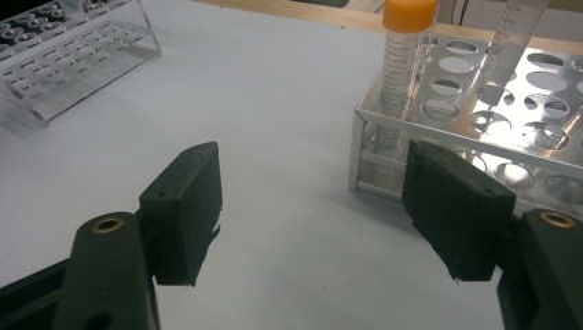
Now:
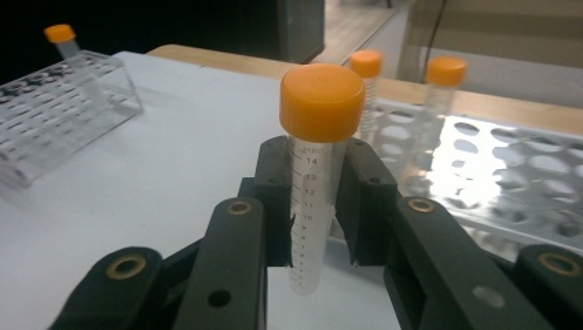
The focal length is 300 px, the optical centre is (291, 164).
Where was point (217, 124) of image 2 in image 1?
[240, 66]
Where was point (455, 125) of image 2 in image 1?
[529, 57]
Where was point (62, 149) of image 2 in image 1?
[77, 90]
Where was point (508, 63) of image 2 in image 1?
[555, 17]
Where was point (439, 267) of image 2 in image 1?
on the gripper
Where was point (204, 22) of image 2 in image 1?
out of view
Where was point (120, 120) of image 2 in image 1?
[136, 62]
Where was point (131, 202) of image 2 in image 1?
[150, 146]
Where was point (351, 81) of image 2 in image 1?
moved
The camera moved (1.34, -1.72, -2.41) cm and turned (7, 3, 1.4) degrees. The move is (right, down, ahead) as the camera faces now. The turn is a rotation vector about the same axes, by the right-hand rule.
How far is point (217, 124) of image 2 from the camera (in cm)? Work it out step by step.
Match in image 1: (240, 66)
Lens distortion: small
Without the rotation = (240, 66) rotated by (-7, -3, -1.4) degrees = (224, 106)
Parallax in y = 106 - 124 = -18 px
Pixels from centre = 106 - 164 = -58 px
Depth = (focal length * move down - pixels from centre * move ahead) / parallax = (300 * (-1.72) - (-58) * (-2.41)) / (-18) = (-516 - 139.78) / (-18) = -655.78 / (-18) = 36.4 cm
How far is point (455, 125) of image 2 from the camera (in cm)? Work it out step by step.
Match in image 1: (529, 57)
Lens distortion: small
Without the rotation = (529, 57) rotated by (-7, -3, -1.4) degrees = (495, 95)
Parallax in x = 495 - 455 = 40 px
Pixels from centre = 495 - 291 = 204 px
Depth = (focal length * move right - pixels from centre * move ahead) / parallax = (300 * 1.34 - 204 * (-2.41)) / 40 = (402 - (-491.64)) / 40 = 893.64 / 40 = 22.3 cm
